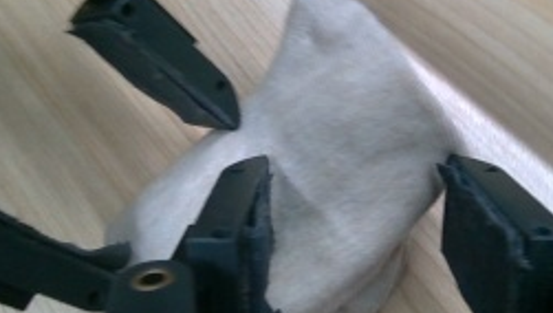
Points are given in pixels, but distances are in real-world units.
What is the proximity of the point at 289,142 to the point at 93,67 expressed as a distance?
0.319 feet

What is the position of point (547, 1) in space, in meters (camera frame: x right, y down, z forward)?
(0.081, -0.046, 0.136)

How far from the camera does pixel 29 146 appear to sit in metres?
0.157

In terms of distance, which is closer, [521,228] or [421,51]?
[521,228]

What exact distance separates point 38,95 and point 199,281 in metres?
0.123

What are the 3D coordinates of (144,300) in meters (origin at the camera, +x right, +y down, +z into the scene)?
(-0.016, 0.017, 0.058)

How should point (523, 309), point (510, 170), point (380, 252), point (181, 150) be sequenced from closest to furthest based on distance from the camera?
point (523, 309)
point (380, 252)
point (510, 170)
point (181, 150)

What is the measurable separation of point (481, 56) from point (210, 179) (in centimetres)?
8.9

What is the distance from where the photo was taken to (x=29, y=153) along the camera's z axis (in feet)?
0.511

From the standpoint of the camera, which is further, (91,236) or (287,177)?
(91,236)

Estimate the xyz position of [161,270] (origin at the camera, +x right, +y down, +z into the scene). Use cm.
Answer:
(-1.5, 1.5, 6.4)

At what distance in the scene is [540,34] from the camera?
0.134 metres

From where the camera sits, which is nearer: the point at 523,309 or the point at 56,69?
the point at 523,309

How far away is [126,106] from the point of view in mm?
154

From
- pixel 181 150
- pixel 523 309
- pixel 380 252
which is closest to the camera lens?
pixel 523 309

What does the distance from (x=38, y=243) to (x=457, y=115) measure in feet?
0.350

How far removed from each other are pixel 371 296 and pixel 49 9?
144 millimetres

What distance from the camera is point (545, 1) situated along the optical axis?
137 mm

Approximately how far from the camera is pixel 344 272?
0.088 m

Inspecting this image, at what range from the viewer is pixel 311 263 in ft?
0.291

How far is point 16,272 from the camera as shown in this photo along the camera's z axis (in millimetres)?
91

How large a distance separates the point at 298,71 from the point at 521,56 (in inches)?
3.20

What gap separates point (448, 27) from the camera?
141mm
